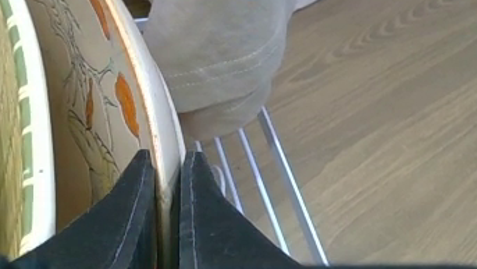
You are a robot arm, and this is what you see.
To centre the tan plate @ 113,110 in view, should the wrist camera pan right or left?
Options: right | left
Answer: left
A person stands in front of the camera, facing it. Which of their hands, right or left, is nearer to the tan plate @ 113,110?
Options: right | left
Answer: right
